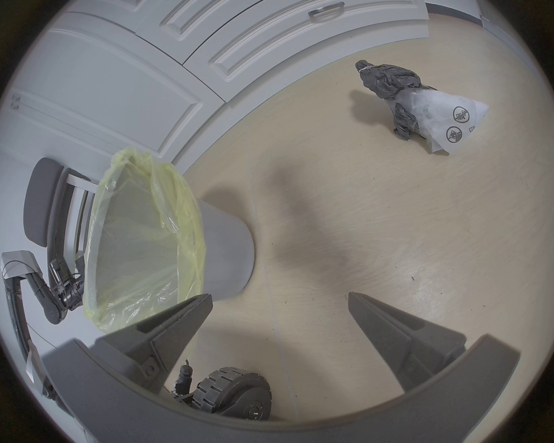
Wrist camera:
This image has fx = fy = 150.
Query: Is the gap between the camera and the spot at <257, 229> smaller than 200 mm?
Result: No
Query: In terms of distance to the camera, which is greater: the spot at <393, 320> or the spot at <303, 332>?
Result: spot at <303, 332>
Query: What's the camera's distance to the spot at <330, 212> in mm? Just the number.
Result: 219
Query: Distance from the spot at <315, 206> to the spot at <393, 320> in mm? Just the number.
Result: 198
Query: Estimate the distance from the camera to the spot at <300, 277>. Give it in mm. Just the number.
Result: 219
